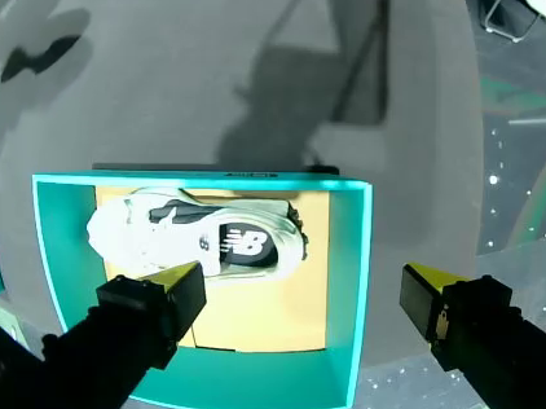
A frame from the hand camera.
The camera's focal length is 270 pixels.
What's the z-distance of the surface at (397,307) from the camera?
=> Estimated at 407 millimetres.
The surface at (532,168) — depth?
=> I'd say 1177 millimetres.
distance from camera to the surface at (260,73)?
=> It's about 346 millimetres away.
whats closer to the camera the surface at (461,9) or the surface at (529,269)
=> The closer one is the surface at (461,9).
